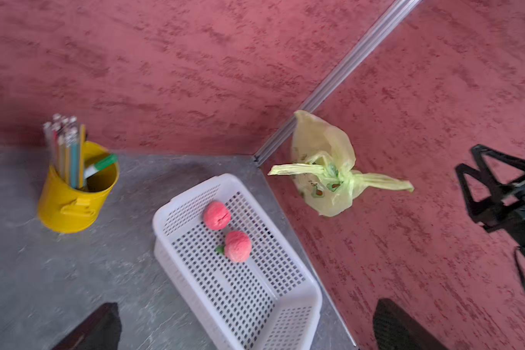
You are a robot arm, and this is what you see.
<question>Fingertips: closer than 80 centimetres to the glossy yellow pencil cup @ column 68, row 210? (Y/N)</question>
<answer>Y</answer>
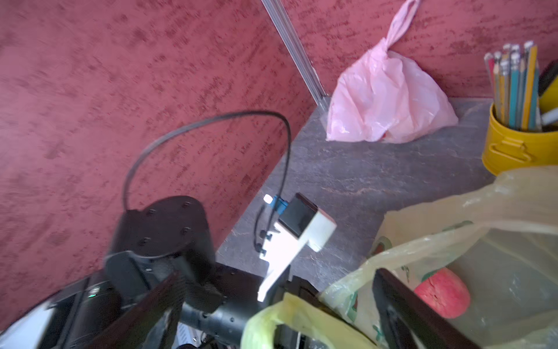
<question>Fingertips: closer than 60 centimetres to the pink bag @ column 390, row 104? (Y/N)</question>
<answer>Y</answer>
